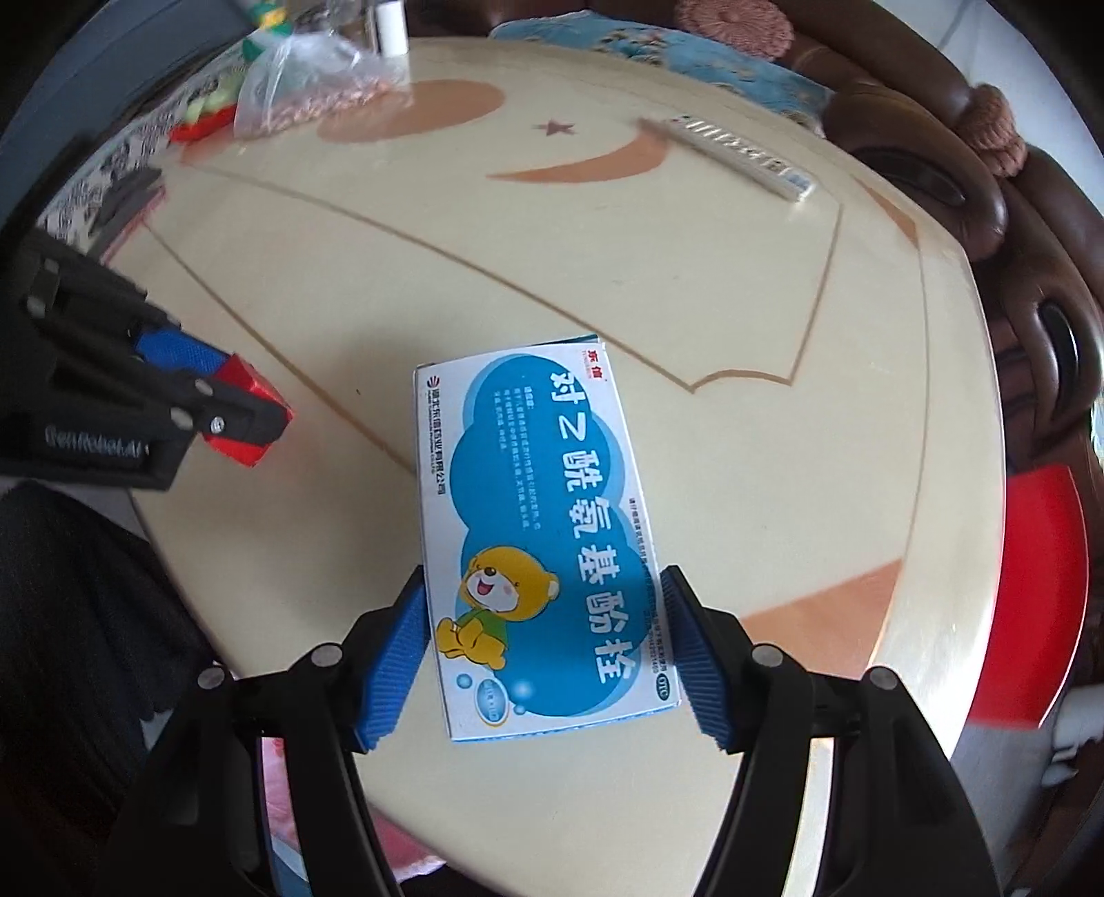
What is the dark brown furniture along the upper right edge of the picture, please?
A leather sofa

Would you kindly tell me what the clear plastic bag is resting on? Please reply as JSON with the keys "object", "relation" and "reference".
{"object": "clear plastic bag", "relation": "on", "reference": "table"}

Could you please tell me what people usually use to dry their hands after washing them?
A towel

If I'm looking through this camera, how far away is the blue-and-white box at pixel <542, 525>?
Somewhere near 4.1 in.

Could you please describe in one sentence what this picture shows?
A black gripper with blue pads is positioned around a cartoon-decorated box on a cream-coloured table, with a second gripper at the left and brown leather seating in the background.

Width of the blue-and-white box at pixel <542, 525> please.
roughly 2.3 in

